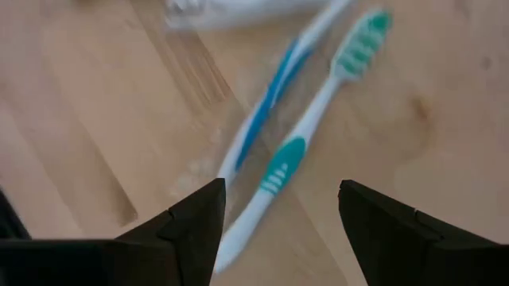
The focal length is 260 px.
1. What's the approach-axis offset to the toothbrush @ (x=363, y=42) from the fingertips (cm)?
I'd say 3.6 cm.
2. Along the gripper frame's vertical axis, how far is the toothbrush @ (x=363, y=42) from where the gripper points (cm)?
It's 5.8 cm up.
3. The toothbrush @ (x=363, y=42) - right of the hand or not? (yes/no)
Yes.
